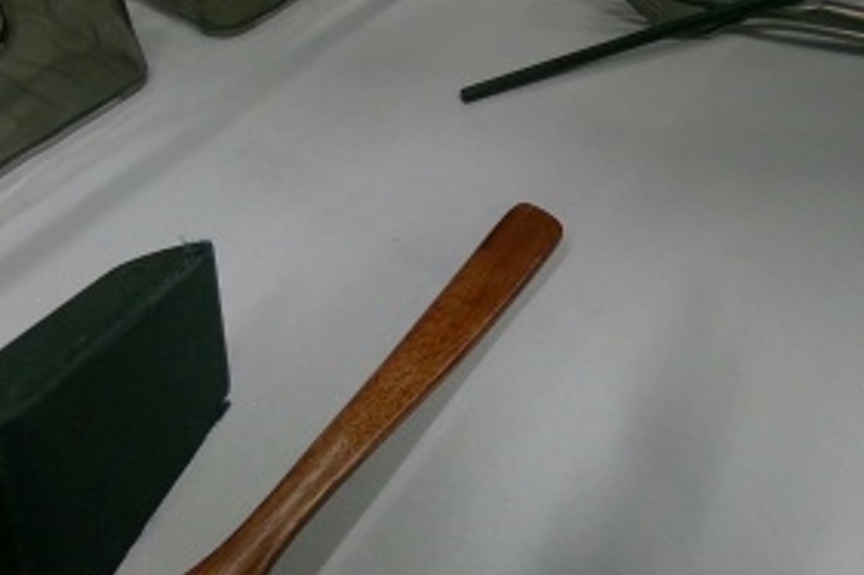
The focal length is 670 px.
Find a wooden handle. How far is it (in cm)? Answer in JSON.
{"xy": [518, 244], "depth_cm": 17.0}
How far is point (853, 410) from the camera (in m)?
0.154
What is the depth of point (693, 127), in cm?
21.5
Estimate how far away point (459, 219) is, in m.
0.182
